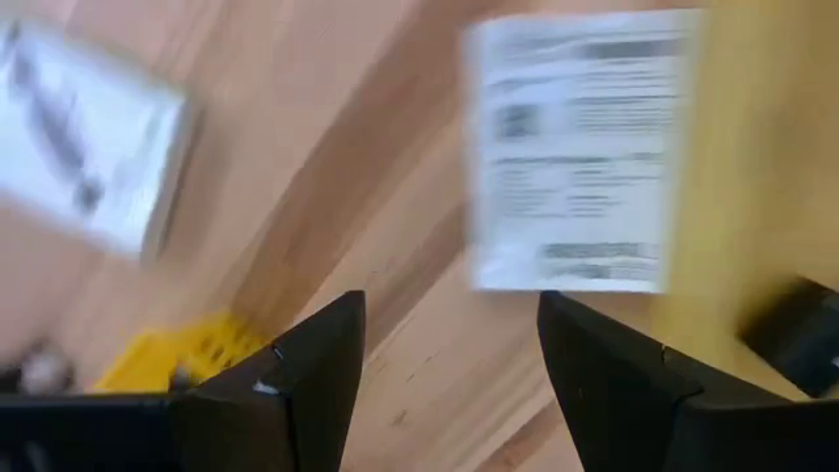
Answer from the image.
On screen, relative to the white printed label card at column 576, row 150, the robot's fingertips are lower.
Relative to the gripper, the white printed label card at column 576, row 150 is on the right.
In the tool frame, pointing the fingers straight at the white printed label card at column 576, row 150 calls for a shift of 0.054 m right and 0.030 m up.
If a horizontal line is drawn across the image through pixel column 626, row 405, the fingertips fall above it.
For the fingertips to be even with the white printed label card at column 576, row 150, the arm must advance 0.084 m.
